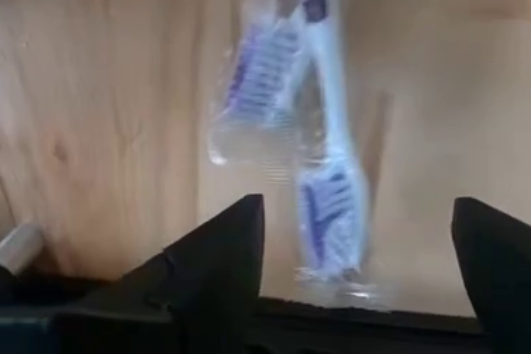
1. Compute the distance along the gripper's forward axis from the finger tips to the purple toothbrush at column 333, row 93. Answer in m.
0.030 meters
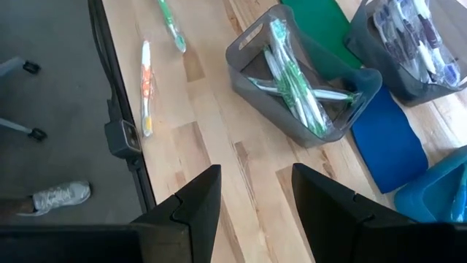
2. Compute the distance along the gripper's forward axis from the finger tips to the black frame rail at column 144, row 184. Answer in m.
0.209 meters
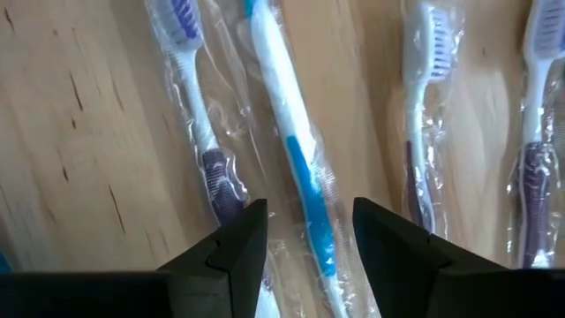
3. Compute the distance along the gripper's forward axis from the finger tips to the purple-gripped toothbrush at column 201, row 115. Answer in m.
0.013 meters
